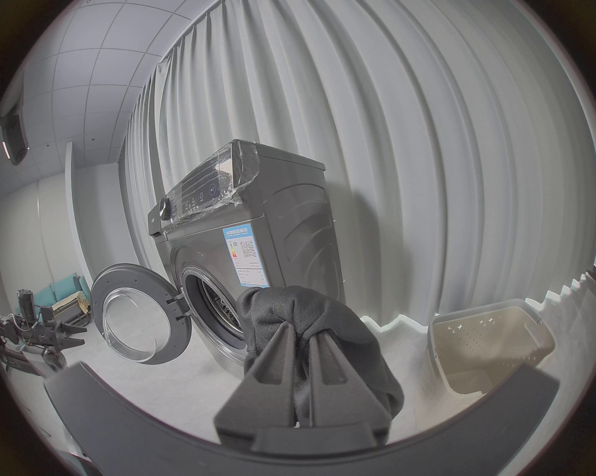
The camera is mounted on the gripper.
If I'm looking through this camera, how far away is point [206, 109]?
0.826 m

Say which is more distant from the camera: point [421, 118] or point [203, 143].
Point [203, 143]

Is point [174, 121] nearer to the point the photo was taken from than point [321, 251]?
Nope

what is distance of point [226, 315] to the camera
0.591 m

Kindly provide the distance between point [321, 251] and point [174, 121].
1.594 m

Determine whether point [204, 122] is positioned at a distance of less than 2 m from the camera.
Yep

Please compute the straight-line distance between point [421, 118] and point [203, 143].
1.219 m

